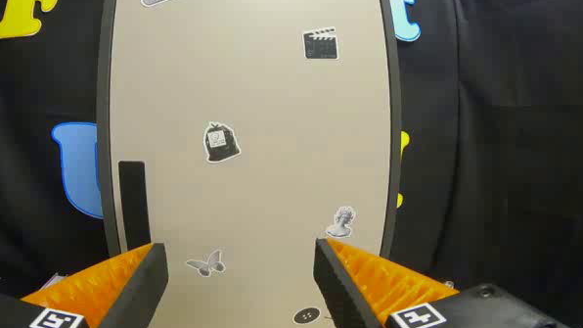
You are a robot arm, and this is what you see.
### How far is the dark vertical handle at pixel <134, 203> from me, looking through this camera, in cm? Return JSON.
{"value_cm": 34.6}

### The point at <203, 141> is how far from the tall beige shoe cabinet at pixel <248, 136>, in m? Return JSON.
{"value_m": 0.051}

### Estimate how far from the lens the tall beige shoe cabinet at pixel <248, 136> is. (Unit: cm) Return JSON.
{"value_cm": 35.8}

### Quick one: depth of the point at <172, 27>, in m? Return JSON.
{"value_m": 0.318}

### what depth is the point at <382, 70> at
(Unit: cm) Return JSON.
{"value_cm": 37.8}

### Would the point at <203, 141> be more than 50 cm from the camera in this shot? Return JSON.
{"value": false}

